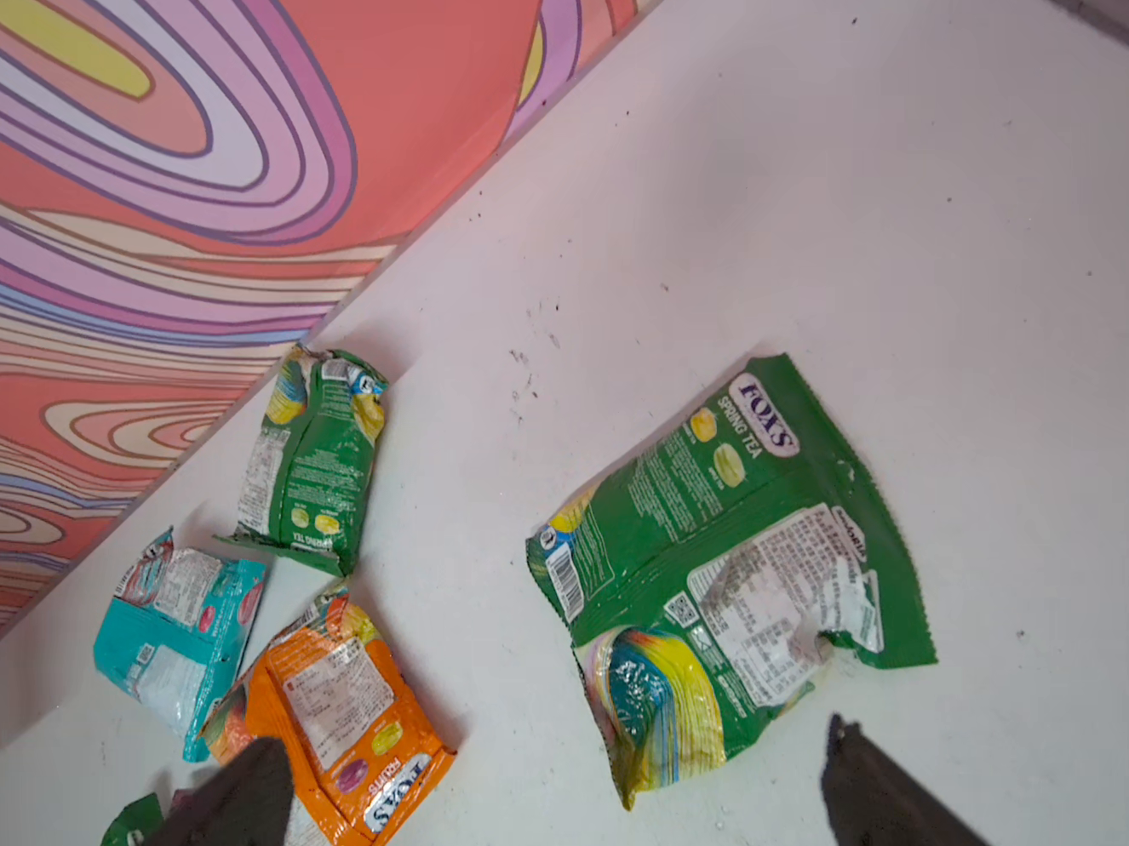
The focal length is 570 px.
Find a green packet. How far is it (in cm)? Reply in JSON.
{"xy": [730, 554], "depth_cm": 23.7}
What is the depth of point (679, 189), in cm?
34.3
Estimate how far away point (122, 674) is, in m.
0.436
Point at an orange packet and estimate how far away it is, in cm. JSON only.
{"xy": [328, 695], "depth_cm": 33.8}
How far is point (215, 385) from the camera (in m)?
0.558
